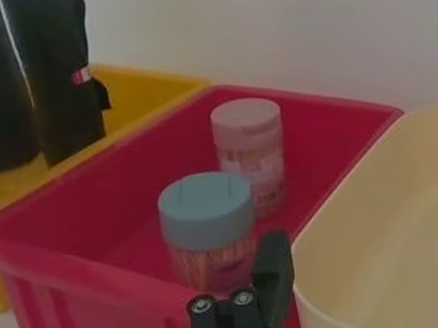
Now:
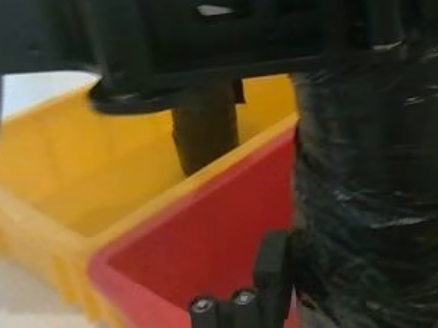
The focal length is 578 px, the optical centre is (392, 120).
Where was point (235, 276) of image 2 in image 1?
[113, 254]
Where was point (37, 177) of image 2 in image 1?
out of view
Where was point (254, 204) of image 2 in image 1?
[125, 185]
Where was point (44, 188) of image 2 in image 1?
out of view
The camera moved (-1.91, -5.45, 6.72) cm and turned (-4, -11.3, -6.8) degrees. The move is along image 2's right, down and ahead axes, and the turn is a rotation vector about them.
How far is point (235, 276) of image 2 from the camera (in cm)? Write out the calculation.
In image 1: (113, 254)
Lens distortion: small
Corrected for the turn = (113, 254) rotated by (4, 11.3, 6.8) degrees = (235, 179)
Shift in y = 179 − 276 = -97 px
Pixels from centre = 179 − 120 = 59 px
Depth = (focal length × move down − pixels from centre × move ahead) / shift = (578 × (-5.45) − 59 × 6.72) / (-97) = (-3150.1 − 396.48) / (-97) = -3546.58 / (-97) = 36.6 cm
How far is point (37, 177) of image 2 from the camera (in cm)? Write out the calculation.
In image 1: out of view, so can't triangulate
Depth ≈ 41.6 cm
